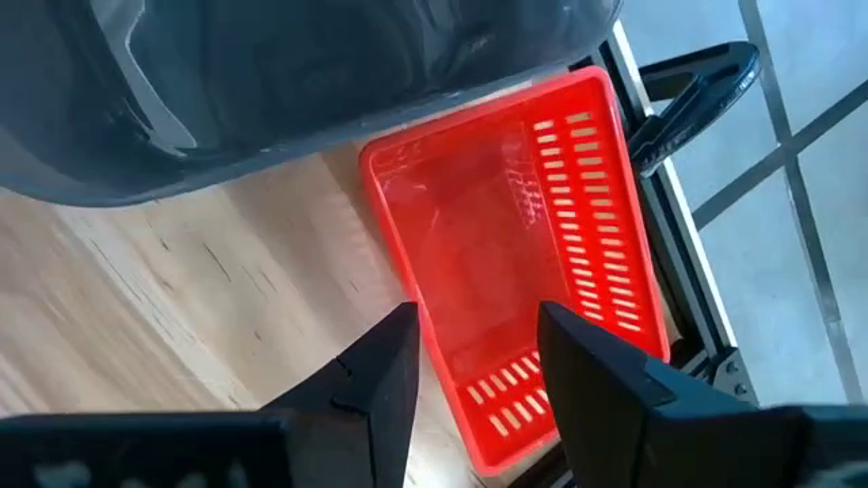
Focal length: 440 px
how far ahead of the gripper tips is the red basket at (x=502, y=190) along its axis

0.140 m

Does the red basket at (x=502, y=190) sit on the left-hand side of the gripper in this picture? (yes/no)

no

